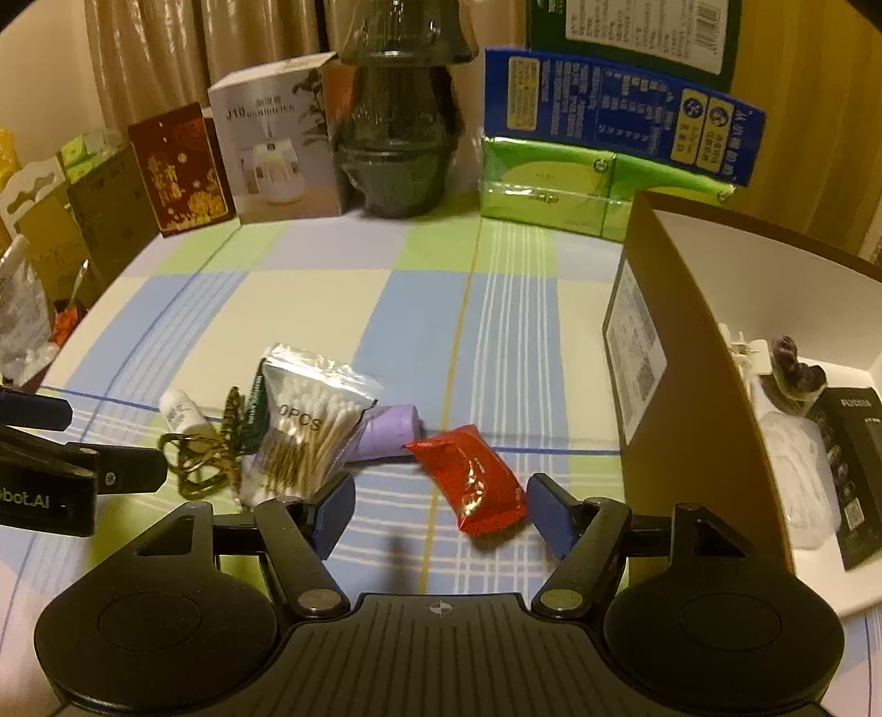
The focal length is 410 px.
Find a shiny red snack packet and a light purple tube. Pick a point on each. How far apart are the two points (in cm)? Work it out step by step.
Shiny red snack packet: pixel (485, 496), depth ≈ 18.1 cm
Light purple tube: pixel (390, 427), depth ≈ 21.2 cm
Offset in the image plane ≈ 5.4 cm
Depth offset = 21.2 - 18.1 = 3.1 cm
Straight-line distance = √(offset in the image plane² + depth offset²) = √(5.4² + 3.1²) = 6.2 cm
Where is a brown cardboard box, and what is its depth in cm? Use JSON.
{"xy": [668, 302], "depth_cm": 16.3}
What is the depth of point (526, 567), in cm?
18.2
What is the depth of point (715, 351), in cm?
12.0
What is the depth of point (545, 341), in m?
0.28
